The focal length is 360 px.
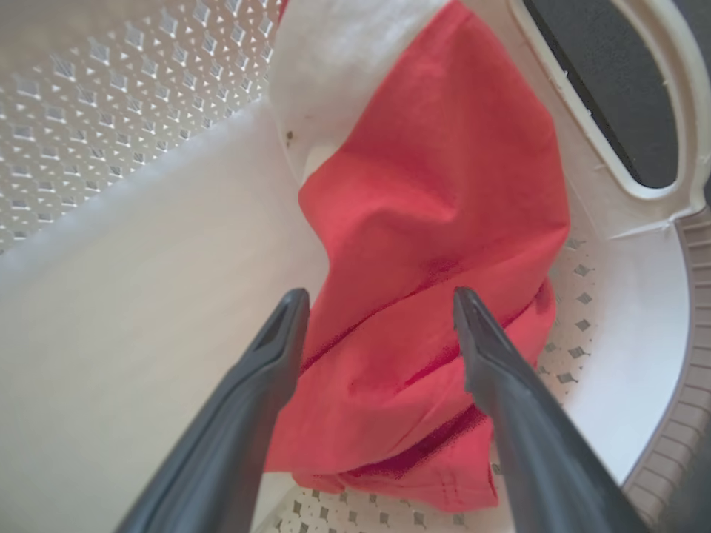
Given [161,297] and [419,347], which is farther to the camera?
[161,297]

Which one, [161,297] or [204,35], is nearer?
[204,35]

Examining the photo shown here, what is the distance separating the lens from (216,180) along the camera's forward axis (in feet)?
0.609

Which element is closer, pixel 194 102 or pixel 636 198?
pixel 636 198

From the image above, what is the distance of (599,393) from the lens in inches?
5.51

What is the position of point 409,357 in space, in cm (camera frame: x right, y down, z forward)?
(2.1, 3.5, 14.0)

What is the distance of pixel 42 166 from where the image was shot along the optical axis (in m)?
0.140

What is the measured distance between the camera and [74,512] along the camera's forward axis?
0.158 m

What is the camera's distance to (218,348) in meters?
0.185

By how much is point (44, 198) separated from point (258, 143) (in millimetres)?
91

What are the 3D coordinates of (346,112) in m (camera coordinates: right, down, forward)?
(-0.003, -0.052, 0.123)

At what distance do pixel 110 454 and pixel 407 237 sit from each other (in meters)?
0.161

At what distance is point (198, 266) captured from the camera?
0.605 ft

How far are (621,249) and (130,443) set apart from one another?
23.2 centimetres

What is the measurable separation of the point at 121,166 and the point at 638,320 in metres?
0.231

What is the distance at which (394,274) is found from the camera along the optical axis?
135 millimetres

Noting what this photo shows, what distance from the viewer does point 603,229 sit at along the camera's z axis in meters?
0.147

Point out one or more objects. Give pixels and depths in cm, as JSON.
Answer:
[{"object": "shorts", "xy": [431, 221], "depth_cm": 12.6}]
